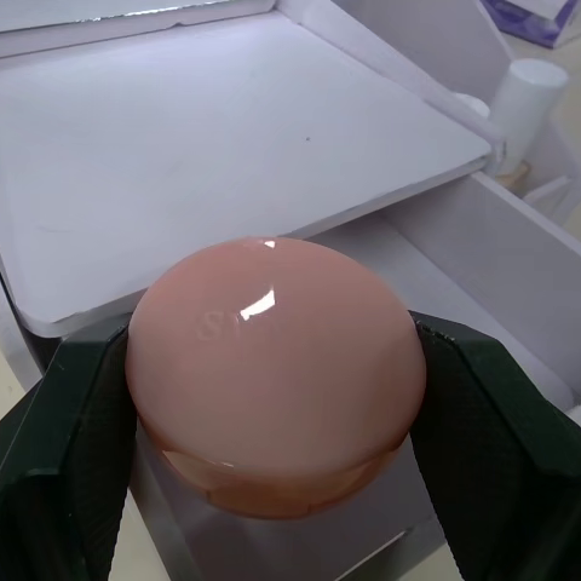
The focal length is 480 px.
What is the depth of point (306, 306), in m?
0.091
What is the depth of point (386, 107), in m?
0.177
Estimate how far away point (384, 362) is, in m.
0.084
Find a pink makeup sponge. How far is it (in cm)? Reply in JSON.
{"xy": [276, 368], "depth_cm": 8.3}
